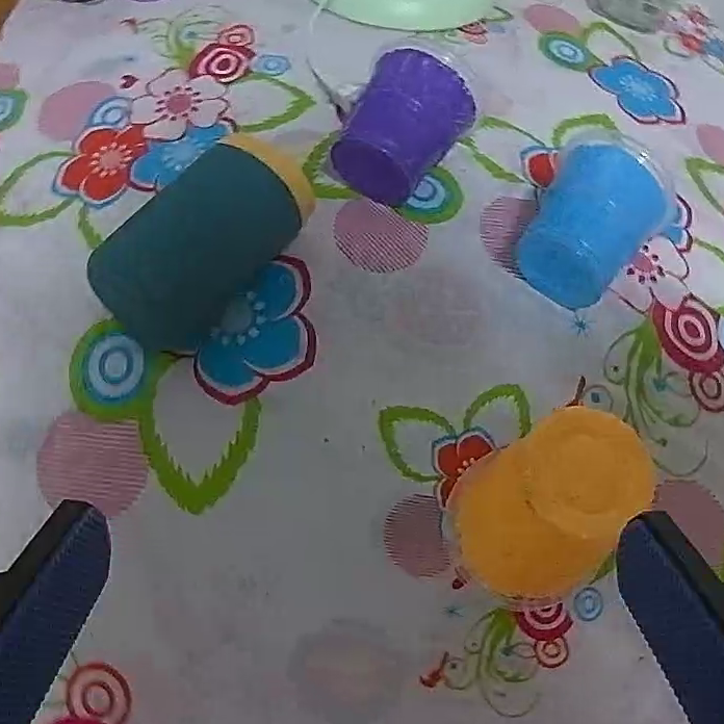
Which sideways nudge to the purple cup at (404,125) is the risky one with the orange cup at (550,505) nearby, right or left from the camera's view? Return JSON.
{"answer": "right"}
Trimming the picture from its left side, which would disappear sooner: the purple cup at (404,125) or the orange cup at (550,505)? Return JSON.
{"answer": "the purple cup"}
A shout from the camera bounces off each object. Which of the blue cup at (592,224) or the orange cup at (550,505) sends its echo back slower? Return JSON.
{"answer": "the blue cup"}
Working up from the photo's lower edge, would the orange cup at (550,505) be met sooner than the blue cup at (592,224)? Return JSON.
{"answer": "yes"}
